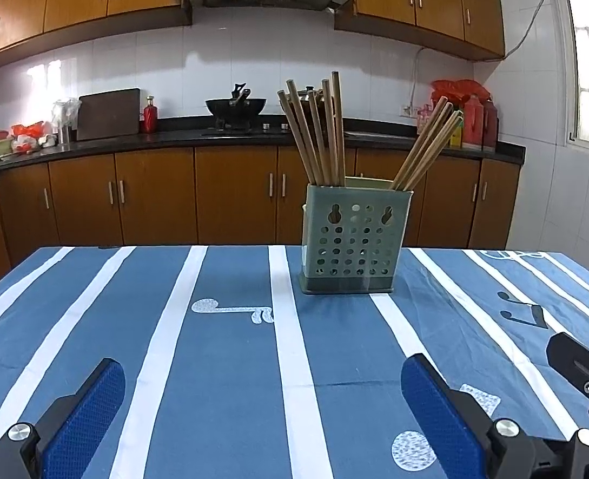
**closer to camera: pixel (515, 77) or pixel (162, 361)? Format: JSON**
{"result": "pixel (162, 361)"}

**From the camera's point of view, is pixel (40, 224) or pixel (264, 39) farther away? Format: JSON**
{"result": "pixel (264, 39)"}

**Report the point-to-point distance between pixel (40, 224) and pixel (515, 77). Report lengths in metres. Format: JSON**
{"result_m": 2.96}

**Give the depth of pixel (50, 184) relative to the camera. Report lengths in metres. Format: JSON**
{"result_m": 1.31}

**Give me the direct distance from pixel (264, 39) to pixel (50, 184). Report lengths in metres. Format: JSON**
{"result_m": 1.47}

